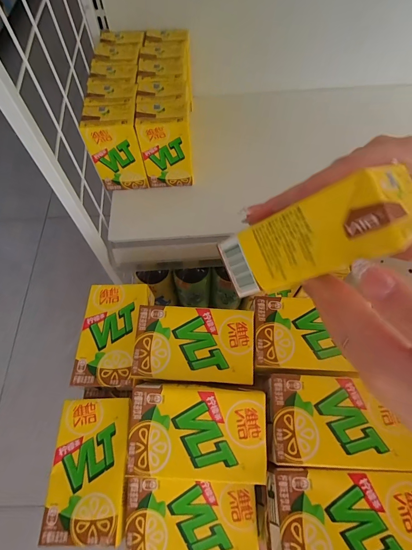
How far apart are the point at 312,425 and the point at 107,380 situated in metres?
0.184

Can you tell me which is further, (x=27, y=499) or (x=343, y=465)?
(x=27, y=499)

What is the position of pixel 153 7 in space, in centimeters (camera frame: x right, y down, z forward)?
(-7.9, -40.0, 44.2)

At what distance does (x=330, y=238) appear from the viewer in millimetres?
157

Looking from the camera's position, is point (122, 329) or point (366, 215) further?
point (122, 329)

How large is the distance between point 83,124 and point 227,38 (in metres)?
0.295

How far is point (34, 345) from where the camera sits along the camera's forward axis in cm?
81.4

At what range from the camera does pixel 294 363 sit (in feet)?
0.868

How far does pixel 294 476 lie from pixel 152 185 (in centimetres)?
37.8

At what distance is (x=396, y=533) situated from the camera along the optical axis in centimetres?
21.1

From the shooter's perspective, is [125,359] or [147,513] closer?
[147,513]

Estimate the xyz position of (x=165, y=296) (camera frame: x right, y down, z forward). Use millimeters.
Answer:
(-81, 43, 612)

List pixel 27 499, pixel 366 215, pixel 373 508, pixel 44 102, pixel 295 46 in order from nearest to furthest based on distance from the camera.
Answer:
1. pixel 366 215
2. pixel 373 508
3. pixel 44 102
4. pixel 295 46
5. pixel 27 499

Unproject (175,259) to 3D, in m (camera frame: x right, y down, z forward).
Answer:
(-0.043, -0.021, 0.422)

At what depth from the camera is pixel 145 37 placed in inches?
17.22

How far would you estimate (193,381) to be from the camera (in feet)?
0.857

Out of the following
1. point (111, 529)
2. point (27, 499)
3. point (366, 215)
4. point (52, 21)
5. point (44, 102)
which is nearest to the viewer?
point (366, 215)

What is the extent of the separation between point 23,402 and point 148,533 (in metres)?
0.686

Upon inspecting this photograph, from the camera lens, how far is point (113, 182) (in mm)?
428

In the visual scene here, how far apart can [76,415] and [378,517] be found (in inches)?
9.85

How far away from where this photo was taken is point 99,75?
0.397m

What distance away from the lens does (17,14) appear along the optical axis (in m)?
0.257

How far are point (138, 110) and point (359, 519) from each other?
44.0 centimetres
